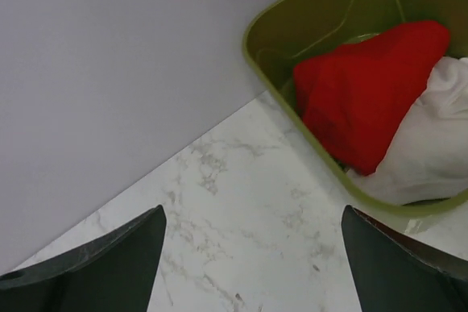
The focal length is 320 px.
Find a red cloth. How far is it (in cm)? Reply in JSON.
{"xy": [357, 90], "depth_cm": 42.8}
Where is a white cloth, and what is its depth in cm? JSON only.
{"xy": [455, 136], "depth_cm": 42.4}
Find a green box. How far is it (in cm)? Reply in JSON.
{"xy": [330, 13], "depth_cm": 53.3}
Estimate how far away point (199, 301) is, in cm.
50.8
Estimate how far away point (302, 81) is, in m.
0.502
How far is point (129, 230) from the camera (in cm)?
11.3
